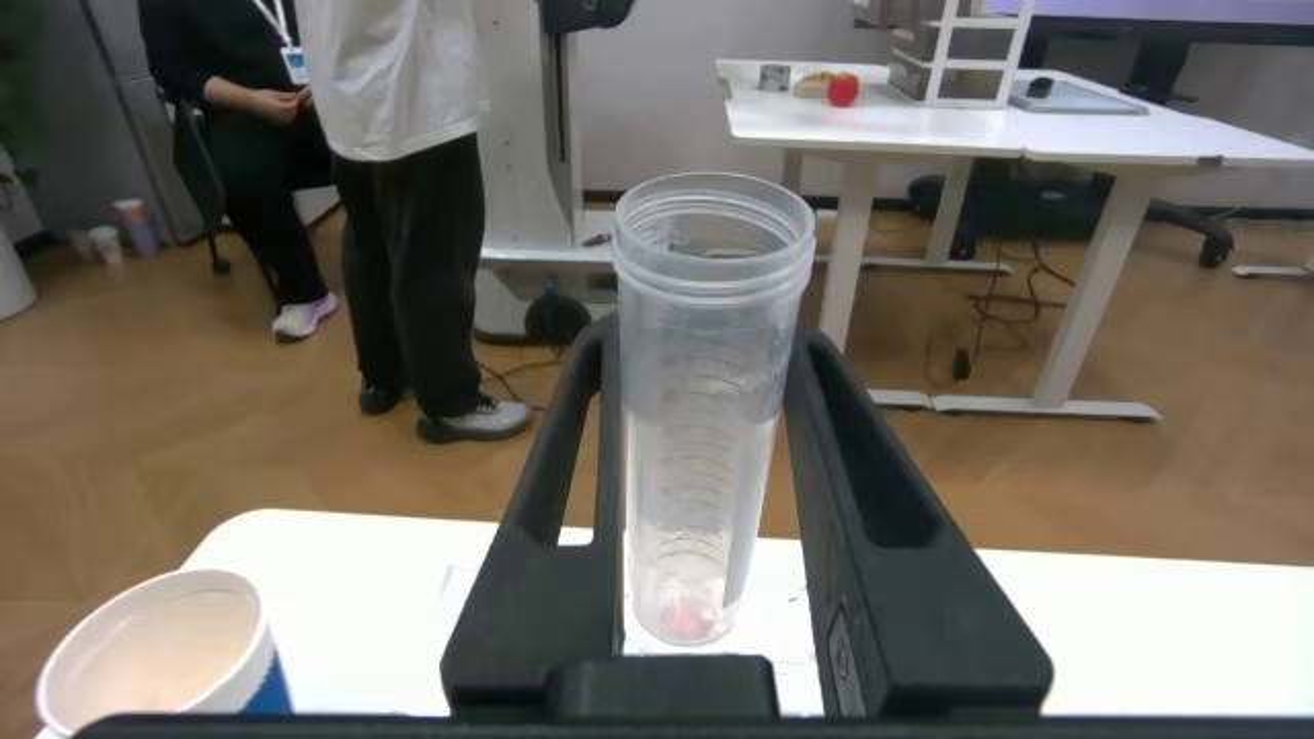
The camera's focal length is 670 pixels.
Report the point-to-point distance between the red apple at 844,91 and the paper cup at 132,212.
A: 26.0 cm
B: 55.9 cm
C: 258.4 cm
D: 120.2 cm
C
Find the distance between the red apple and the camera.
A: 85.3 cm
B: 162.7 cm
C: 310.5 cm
B
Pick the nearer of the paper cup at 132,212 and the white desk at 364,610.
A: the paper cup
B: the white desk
B
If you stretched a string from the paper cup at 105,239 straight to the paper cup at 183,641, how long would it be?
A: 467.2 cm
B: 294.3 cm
B
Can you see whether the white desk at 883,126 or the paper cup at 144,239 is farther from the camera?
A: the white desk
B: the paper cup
B
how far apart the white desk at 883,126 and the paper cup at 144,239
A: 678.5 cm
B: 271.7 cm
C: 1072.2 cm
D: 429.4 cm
B
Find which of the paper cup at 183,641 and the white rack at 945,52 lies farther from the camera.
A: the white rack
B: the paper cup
A
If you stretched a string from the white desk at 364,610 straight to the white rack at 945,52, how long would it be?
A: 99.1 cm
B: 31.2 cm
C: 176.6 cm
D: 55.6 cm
C
